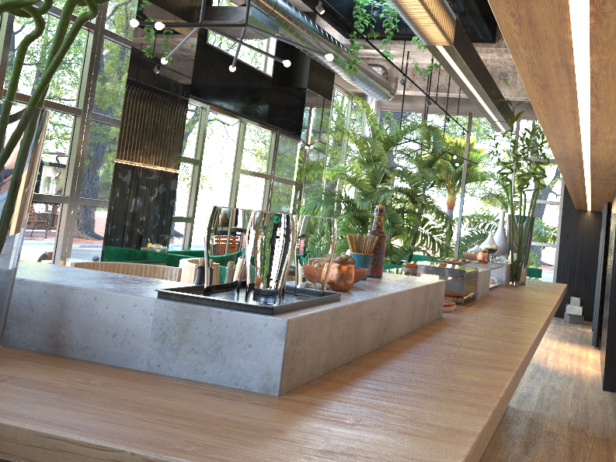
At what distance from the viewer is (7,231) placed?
4.82 ft

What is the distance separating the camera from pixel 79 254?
6.70 m

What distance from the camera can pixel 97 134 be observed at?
6.67 metres

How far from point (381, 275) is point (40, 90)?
4.86ft

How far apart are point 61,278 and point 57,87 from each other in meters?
5.17

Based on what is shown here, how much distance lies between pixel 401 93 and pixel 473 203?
260 centimetres

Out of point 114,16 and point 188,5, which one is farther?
point 188,5

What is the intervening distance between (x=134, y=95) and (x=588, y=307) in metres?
9.21

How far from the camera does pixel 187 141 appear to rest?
8384mm

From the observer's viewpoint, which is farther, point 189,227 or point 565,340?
point 565,340

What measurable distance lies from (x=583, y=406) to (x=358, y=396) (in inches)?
204

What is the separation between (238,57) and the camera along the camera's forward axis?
906 cm

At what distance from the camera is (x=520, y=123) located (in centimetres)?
1307

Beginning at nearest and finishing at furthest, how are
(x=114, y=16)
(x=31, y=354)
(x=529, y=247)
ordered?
(x=31, y=354) < (x=529, y=247) < (x=114, y=16)

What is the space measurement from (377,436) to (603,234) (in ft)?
29.9

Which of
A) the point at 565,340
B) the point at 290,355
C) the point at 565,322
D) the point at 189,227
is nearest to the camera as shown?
the point at 290,355

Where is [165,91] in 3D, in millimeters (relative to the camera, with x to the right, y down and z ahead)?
(-1430, -1422, 7130)

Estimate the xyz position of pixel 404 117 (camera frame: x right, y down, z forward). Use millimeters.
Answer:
(1975, -2336, 14006)

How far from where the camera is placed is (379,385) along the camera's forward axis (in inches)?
61.8

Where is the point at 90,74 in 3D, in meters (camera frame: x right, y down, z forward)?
(-2.03, -1.48, 6.69)

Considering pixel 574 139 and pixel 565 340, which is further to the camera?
pixel 565 340

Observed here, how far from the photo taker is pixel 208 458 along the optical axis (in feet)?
3.45

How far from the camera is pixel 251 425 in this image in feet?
3.99
